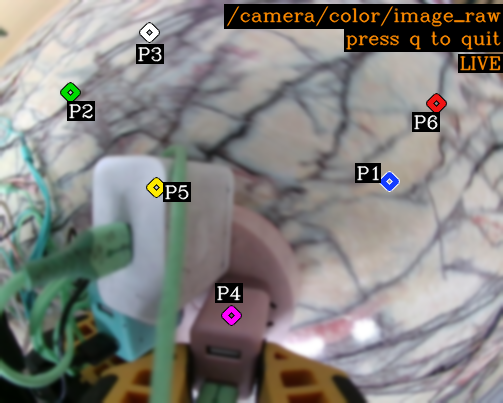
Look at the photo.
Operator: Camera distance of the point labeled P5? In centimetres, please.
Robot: approx. 7.7 cm
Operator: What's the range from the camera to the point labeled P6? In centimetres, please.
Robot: approx. 14.6 cm
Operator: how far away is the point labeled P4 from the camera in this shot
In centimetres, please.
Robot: approx. 8.7 cm
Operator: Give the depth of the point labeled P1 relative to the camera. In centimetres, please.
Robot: approx. 15.4 cm
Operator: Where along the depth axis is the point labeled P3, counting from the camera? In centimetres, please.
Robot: approx. 20.4 cm
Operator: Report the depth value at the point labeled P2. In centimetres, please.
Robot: approx. 22.1 cm
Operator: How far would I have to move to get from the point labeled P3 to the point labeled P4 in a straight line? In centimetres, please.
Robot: approx. 24.8 cm
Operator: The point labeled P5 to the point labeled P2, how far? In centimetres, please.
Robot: approx. 23.2 cm
